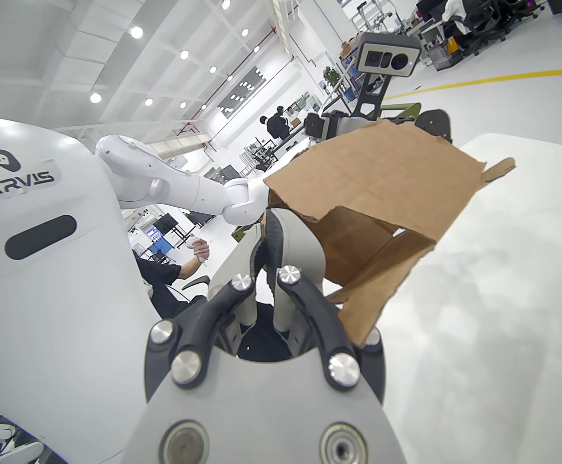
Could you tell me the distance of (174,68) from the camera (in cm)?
482.7

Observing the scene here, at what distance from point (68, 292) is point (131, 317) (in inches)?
3.63

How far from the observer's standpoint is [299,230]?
0.098 metres

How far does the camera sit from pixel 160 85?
4975 mm

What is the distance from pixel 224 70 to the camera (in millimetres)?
6007

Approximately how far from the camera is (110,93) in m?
4.157

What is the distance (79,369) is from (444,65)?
5082 mm

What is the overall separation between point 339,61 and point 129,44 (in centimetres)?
479.0

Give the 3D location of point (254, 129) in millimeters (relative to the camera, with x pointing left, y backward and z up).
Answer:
(445, -6028, 2808)

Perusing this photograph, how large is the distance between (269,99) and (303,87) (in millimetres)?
1040

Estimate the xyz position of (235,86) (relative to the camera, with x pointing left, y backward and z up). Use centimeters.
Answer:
(100.4, -605.8, 412.5)

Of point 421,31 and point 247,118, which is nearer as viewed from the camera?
point 421,31

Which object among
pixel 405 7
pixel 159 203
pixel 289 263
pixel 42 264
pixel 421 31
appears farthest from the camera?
pixel 405 7

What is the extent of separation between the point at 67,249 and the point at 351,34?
23.686 feet

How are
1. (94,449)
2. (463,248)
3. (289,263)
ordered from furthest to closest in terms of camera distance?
(463,248) → (94,449) → (289,263)

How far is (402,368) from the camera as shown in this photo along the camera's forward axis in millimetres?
292

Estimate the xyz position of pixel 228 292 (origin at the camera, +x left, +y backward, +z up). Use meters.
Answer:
(0.015, -0.080, -0.025)

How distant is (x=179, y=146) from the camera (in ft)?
19.380

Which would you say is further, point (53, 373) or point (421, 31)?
point (421, 31)

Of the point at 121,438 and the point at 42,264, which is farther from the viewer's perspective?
the point at 121,438

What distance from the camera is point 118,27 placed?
3222mm

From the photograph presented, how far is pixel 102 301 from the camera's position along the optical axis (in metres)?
0.257

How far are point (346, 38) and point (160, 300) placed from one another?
7.032 m
